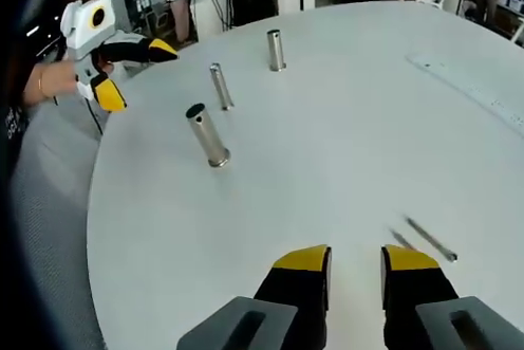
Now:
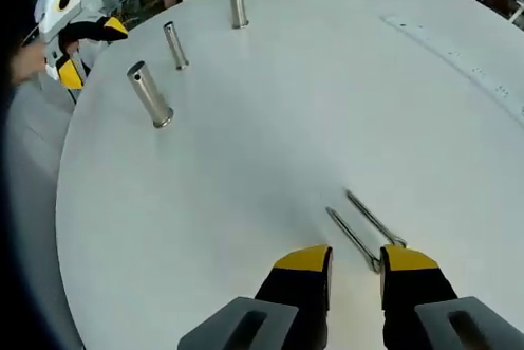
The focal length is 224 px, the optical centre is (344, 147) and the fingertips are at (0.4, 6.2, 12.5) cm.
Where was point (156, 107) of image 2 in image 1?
[215, 148]
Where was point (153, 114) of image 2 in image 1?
[210, 154]
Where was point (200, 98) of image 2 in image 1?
[256, 140]
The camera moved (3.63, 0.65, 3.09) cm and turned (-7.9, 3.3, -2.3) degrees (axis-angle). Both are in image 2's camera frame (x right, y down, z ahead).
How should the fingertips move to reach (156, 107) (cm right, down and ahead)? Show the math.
Same point in image 1: (215, 148)
Lens distortion: too large to triangulate
Depth by eye ≈ 14.5 cm
Right of the camera ≈ -16.8 cm
Down from the camera ≈ -3.6 cm
Offset = (right, down, depth) - fingertips = (-16.8, -3.6, 14.5) - (0.4, 6.2, 12.5) = (-17.2, -9.8, 2.0) cm
Between the fingers? no
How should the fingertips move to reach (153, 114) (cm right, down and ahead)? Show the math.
Same point in image 1: (210, 154)
Lens distortion: too large to triangulate
Depth by eye ≈ 14.7 cm
Right of the camera ≈ -17.5 cm
Down from the camera ≈ -3.0 cm
Offset = (right, down, depth) - fingertips = (-17.5, -3.0, 14.7) - (0.4, 6.2, 12.5) = (-17.9, -9.2, 2.2) cm
Between the fingers? no
